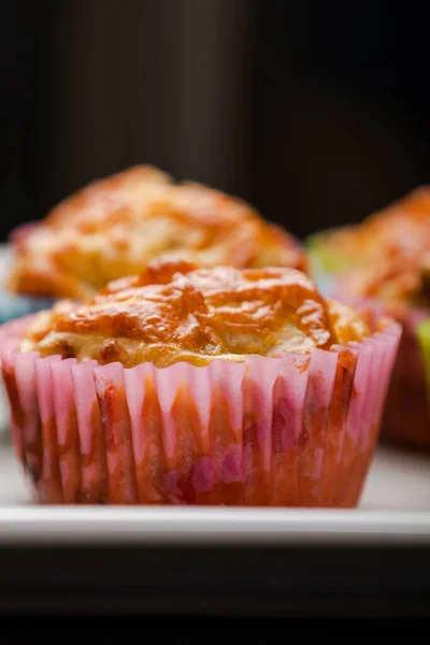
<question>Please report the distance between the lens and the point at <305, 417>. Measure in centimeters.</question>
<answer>23.1 centimeters.</answer>
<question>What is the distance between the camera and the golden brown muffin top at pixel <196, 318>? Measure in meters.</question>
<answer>0.234 meters.</answer>
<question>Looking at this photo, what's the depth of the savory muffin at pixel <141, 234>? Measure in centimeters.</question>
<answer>33.0 centimeters.</answer>
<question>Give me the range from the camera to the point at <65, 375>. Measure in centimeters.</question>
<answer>23.0 centimeters.</answer>
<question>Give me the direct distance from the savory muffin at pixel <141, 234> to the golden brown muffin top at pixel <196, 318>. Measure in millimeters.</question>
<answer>100 millimeters.</answer>
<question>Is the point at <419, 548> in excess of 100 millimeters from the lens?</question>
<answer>Yes.</answer>
